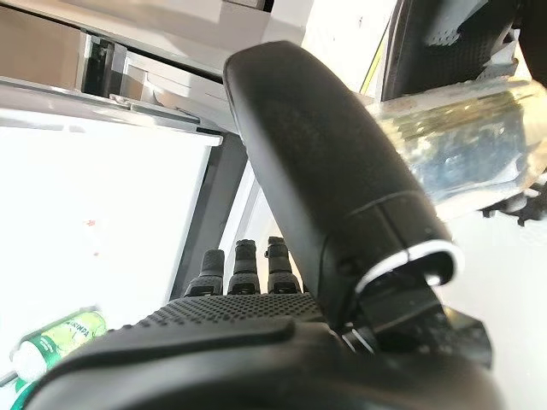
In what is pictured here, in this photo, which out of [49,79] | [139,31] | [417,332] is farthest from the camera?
[49,79]

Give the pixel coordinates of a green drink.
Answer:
[61, 338]

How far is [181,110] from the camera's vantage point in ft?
1.300

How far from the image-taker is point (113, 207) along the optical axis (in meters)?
0.440

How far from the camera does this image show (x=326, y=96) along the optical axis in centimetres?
6.8

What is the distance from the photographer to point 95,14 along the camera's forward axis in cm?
33.1

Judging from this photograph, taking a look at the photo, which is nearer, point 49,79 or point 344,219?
point 344,219

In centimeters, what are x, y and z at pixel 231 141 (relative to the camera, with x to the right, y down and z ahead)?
(-5.6, -8.5, 38.0)

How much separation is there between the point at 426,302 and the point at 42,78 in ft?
1.979

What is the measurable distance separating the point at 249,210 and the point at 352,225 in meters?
0.288

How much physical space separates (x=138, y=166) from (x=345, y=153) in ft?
1.376

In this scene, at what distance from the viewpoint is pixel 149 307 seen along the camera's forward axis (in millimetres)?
495

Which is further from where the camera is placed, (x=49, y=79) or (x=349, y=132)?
(x=49, y=79)

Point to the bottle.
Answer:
(462,145)

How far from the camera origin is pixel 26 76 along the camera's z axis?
1.476 feet

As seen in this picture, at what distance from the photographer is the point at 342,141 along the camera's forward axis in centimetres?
6.2

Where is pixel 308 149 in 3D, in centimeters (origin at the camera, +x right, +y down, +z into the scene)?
(0.9, -1.3, 6.4)

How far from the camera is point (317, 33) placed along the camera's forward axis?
25.7 cm
